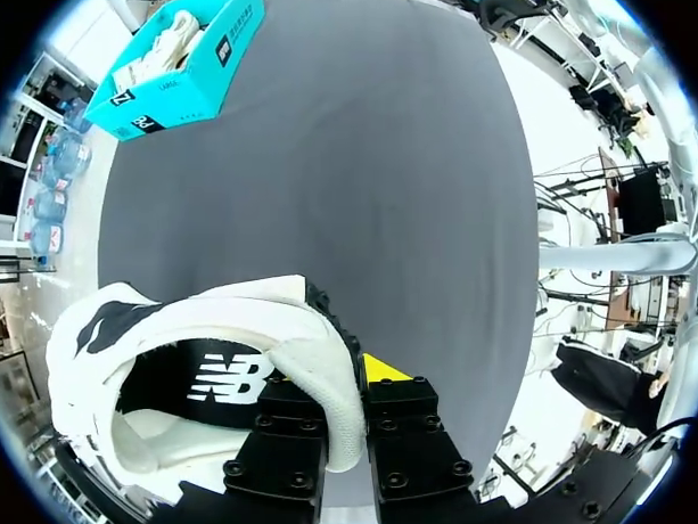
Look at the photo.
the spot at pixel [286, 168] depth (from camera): 35.8 cm
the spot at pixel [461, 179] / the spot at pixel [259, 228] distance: 36.3 cm
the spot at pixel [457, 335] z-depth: 38.8 cm
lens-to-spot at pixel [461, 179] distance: 39.1 cm
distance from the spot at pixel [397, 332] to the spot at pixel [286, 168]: 32.2 cm
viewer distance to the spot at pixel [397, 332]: 37.6 cm
